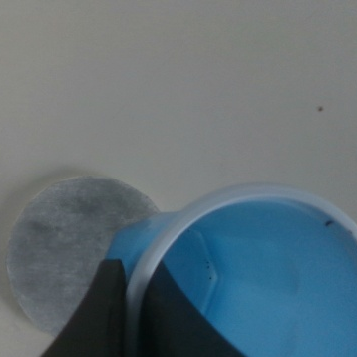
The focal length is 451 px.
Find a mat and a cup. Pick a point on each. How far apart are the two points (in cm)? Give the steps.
Mat: at (60, 244), depth ≈ 24.3 cm
Cup: at (280, 269), depth ≈ 17.0 cm
Gap in the image plane ≈ 9.2 cm
Depth gap = 24.3 − 17.0 = 7.3 cm
Total distance = √(gap in the image plane² + depth gap²) = √(9.2² + 7.3²) = 11.7 cm
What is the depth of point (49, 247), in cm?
24.2
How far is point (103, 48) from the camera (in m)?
0.263
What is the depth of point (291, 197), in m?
0.266
